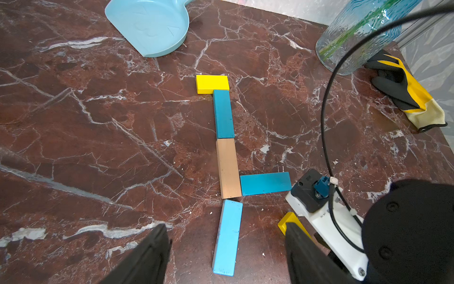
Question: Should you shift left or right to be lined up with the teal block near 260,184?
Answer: Easy: right.

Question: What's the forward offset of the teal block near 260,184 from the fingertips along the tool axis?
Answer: That'd be 5.5in.

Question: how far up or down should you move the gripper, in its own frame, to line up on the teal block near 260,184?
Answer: Move 3.5in down.

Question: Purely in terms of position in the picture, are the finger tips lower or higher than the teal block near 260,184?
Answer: In the picture, the finger tips appear lower than the teal block near 260,184.

